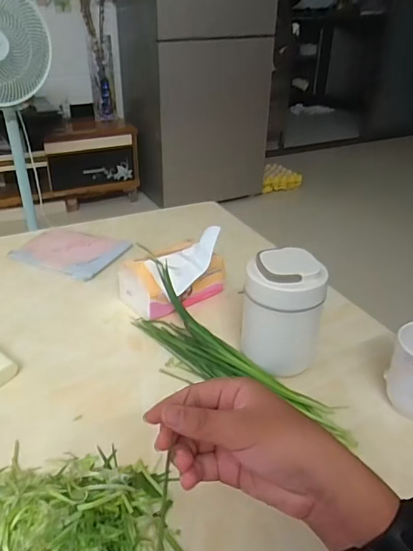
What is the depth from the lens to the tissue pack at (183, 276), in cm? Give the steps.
Edges: (121, 300), (220, 258)
True size across the line of sight ≈ 15.6 cm
Apparent size = √((220 − 121)² + (300 − 258)²) = 108 px
Focal length ≈ 450 px
Depth = focal length × true size / apparent size = 450 × 15.6 / 108 = 65.0 cm
